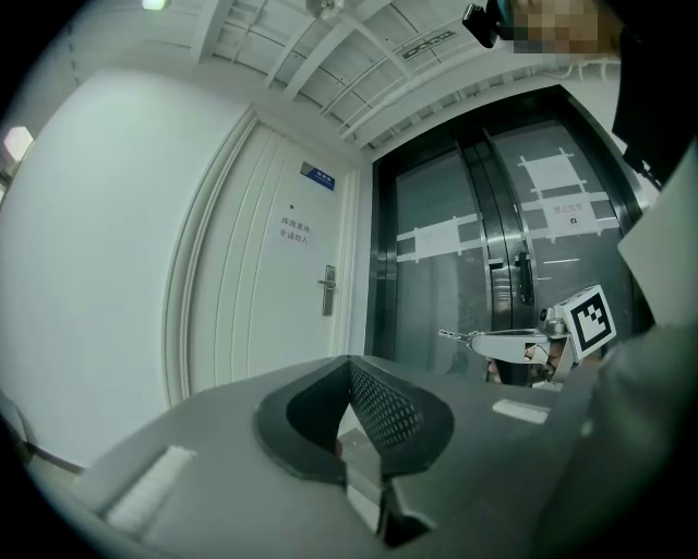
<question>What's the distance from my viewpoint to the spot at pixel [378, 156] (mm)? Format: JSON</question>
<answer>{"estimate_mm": 1504}</answer>
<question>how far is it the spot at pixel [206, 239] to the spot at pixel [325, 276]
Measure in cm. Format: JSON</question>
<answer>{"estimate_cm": 70.2}</answer>
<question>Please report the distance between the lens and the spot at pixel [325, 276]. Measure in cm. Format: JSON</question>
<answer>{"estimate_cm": 106.6}</answer>
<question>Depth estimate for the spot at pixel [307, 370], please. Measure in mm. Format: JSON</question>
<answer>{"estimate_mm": 85}</answer>
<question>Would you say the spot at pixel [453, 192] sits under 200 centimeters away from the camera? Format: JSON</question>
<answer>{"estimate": true}</answer>
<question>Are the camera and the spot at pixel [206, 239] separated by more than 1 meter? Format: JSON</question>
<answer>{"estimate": false}</answer>
